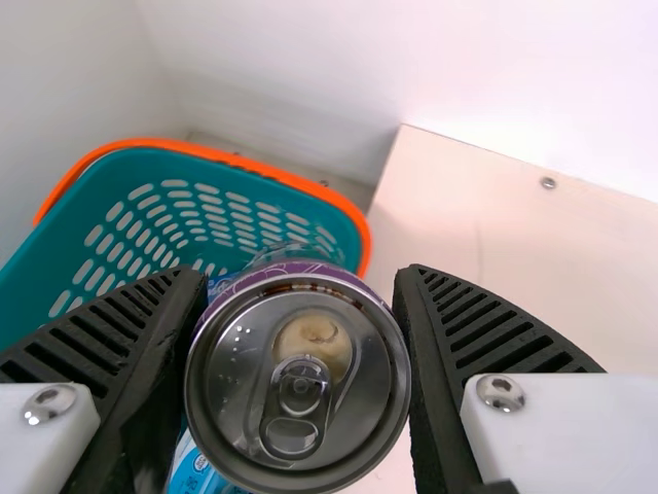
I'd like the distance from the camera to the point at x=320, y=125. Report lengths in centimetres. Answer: 49.2 cm
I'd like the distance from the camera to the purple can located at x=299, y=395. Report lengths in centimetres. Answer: 9.4 cm
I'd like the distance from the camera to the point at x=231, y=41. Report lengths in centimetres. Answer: 42.5 cm
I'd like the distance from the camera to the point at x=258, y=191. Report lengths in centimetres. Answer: 39.2 cm
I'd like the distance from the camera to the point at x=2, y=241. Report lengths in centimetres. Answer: 39.0 cm
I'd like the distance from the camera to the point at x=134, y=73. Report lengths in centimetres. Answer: 46.5 cm
